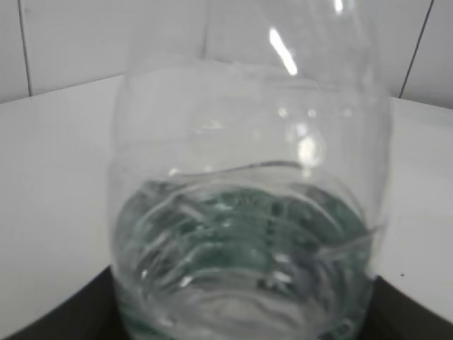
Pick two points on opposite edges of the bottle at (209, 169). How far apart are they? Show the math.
Actual size ≈ 26.8 cm
Endpoints: (110, 169), (387, 169)
Size in pixels = 387 - 110 = 277 px
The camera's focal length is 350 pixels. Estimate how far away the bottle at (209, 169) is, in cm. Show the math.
Distance from the camera = focal length × actual size / size in pixels = 350 × 26.8 / 277 = 33.9 cm
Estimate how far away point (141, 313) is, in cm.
10.0
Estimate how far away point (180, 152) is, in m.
0.330
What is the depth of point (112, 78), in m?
0.514
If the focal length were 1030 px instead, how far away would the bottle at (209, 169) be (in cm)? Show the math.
Distance from the camera = focal length × actual size / size in pixels = 1030 × 26.8 / 277 = 99.7 cm
